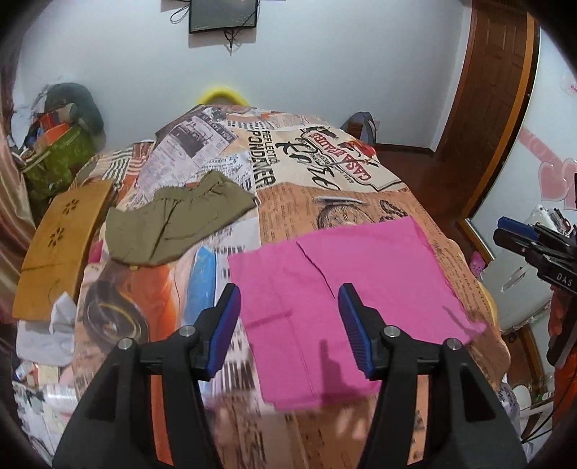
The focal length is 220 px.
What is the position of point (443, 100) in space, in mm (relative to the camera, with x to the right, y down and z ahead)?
(1569, -1349, 1543)

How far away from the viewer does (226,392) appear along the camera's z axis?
16.0 cm

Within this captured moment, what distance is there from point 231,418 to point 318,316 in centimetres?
13.6

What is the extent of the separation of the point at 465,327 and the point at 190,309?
1.275ft

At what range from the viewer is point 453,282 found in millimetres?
314

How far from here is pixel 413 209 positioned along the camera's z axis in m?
0.448

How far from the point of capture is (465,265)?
355mm

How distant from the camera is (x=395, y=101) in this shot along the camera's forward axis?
151.8 cm

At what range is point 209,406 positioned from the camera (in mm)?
148

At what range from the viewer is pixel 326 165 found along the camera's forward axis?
55.0 cm

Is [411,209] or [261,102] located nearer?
[411,209]

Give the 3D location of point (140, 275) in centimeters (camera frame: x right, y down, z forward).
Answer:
(-26.0, 7.4, 31.8)

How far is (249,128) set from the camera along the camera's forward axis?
639 mm

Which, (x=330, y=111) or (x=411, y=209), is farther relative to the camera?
(x=330, y=111)

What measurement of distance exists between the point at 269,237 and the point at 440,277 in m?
0.290

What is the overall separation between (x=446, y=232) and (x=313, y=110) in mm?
1280

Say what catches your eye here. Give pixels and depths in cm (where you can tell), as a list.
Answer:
- olive-green garment (177,220): 41.7 cm
- printed bedspread (361,188): 49.1 cm
- wooden board (61,242)

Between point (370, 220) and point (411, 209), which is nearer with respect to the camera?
point (370, 220)
